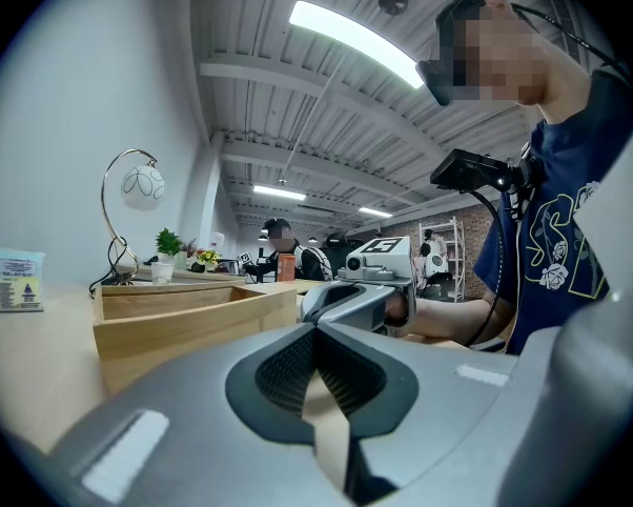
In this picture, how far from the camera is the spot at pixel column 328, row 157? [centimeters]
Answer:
319.3 cm
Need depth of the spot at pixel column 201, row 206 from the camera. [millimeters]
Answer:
2072 mm
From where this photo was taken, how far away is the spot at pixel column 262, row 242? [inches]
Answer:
204.2 in
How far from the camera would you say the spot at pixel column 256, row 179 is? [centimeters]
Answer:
409.6 cm
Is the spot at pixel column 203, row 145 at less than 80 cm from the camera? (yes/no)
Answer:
no
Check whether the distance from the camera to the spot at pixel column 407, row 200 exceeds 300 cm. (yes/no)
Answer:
yes
